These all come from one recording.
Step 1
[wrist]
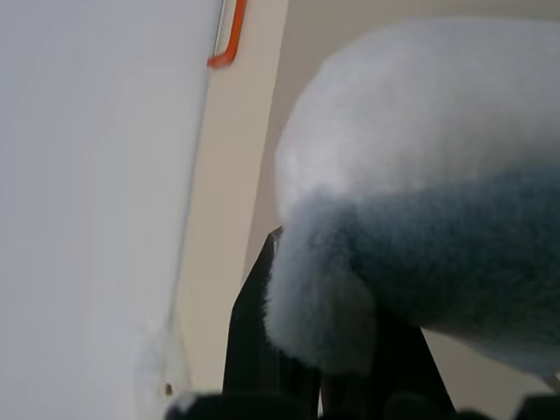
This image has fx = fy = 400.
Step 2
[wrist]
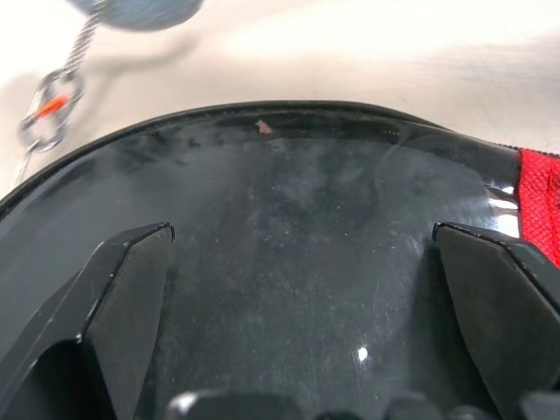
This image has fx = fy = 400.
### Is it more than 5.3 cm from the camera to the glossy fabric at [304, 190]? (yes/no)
Yes.

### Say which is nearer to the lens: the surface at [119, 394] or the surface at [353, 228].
surface at [119, 394]

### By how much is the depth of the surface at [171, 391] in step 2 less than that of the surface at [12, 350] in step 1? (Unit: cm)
47.7

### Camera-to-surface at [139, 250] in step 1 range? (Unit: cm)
62.1

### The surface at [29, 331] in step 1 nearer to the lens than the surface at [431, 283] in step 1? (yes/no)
No.

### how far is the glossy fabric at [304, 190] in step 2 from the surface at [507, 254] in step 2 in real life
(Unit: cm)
5.9

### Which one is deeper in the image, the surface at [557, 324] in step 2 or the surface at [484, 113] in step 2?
surface at [484, 113] in step 2

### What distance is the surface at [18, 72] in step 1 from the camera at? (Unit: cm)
50.5

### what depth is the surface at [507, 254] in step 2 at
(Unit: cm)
7.5

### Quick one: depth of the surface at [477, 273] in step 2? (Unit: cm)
8.6

